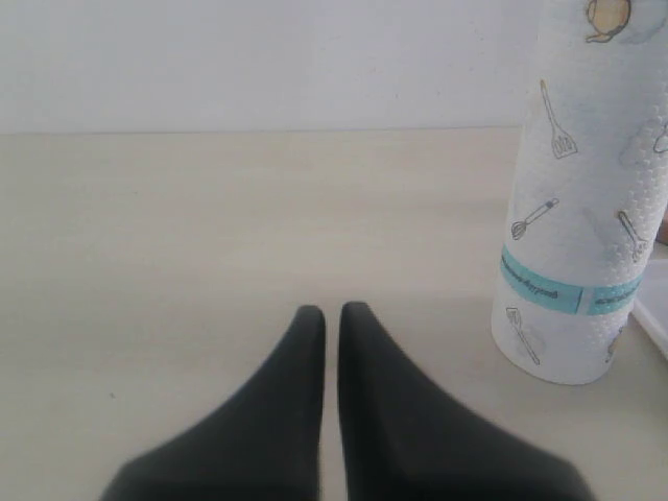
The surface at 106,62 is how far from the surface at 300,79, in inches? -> 9.5 inches
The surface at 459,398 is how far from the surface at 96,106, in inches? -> 23.3 inches
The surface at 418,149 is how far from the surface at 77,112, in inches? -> 17.7 inches
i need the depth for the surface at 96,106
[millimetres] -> 683 millimetres
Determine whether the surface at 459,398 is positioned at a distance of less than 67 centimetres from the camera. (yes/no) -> Yes
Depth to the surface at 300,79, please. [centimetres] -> 66.6 centimetres
